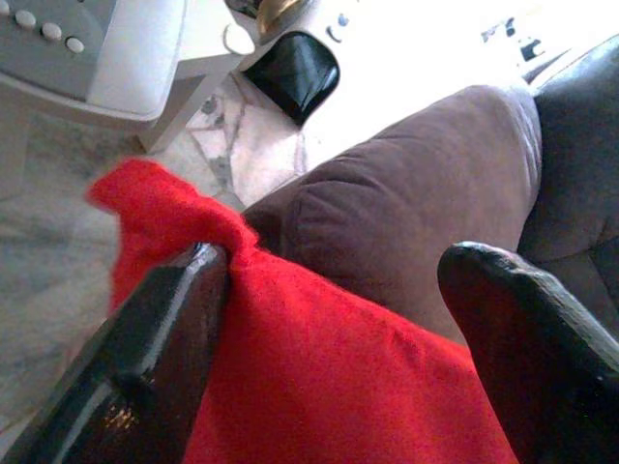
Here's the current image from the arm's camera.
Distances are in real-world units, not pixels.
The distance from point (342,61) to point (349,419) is 874 mm.
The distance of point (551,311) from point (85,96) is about 391 mm.
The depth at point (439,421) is 102 mm.
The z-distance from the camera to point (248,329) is 94 mm.
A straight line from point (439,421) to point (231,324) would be 60 mm long.
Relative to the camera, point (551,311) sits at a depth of 66 mm.
